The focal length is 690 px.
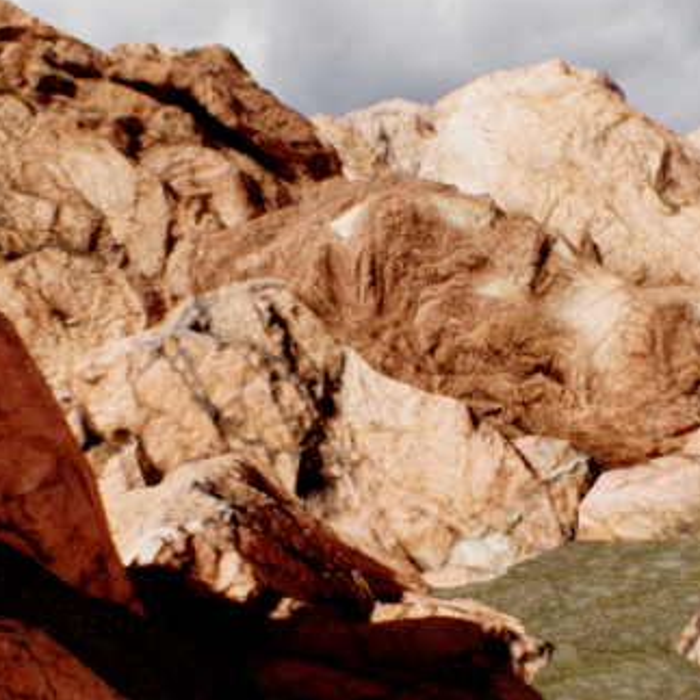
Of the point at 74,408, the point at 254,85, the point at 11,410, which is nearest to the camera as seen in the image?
the point at 11,410

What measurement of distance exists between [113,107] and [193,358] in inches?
858

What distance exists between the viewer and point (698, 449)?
25.3 meters

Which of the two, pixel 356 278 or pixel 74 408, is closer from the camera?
pixel 356 278

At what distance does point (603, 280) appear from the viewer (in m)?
27.0

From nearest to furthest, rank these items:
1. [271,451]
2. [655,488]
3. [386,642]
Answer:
[386,642] < [655,488] < [271,451]

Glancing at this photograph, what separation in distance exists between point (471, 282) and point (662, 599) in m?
14.5

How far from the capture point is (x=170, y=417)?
27266 mm

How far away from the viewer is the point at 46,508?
8.85m

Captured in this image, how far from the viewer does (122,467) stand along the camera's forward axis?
87.0 feet

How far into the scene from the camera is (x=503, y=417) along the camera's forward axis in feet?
88.0

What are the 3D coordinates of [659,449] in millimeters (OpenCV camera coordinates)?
(12394, 3978, 26073)

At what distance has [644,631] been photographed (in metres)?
15.4

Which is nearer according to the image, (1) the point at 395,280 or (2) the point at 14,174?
(1) the point at 395,280

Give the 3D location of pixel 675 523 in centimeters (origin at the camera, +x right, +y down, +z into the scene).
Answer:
(1098, 583, 2161)

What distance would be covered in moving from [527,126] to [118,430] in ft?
80.5

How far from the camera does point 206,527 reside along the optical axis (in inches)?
638

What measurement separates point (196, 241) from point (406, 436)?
18.2m

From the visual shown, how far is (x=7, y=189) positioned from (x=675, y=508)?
108 feet

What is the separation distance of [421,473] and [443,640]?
11.1 m

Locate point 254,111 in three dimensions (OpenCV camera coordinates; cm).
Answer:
(-610, -1584, 5220)

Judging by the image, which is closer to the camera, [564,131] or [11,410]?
[11,410]

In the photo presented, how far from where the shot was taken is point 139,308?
35.5 meters
